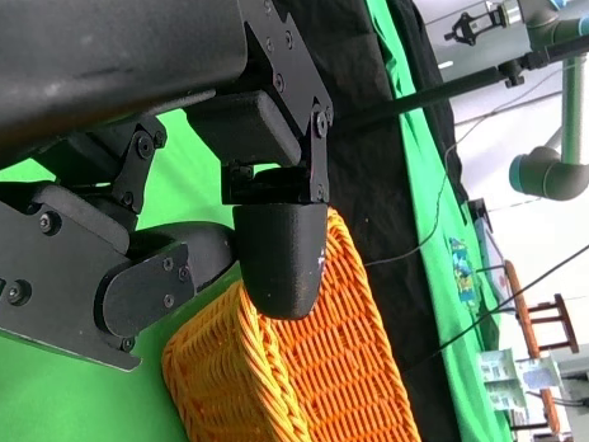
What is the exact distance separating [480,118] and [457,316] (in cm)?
106.3

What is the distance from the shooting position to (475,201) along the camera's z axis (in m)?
1.651

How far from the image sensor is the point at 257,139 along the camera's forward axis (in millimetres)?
135

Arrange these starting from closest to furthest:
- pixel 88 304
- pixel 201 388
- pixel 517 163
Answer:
pixel 88 304
pixel 201 388
pixel 517 163

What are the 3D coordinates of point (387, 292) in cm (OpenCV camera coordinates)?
(15.7, 12.2, 86.7)

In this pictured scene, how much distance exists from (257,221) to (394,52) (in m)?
0.773

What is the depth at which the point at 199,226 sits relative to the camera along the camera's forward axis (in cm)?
14.7

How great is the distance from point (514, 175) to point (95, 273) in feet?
4.896

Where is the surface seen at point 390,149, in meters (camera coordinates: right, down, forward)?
(0.154, -0.116, 0.824)

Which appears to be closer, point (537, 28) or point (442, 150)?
point (442, 150)

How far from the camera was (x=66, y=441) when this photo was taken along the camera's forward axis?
215 millimetres

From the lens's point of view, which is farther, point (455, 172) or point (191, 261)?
point (455, 172)

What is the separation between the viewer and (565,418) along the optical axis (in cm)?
124.3

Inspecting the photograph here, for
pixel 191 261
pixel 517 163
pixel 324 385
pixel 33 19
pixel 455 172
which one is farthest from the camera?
pixel 517 163

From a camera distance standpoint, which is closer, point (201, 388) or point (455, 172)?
point (201, 388)

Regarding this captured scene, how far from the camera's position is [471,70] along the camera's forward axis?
4.839ft

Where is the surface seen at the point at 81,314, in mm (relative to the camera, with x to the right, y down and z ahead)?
(-45, 20, 103)

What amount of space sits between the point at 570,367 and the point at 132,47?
152.4cm

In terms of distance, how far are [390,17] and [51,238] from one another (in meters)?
0.953

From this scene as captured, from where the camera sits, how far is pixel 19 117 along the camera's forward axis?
65 mm

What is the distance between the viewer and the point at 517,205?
180.6 centimetres

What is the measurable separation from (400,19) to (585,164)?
629 millimetres

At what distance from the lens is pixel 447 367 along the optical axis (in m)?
0.862
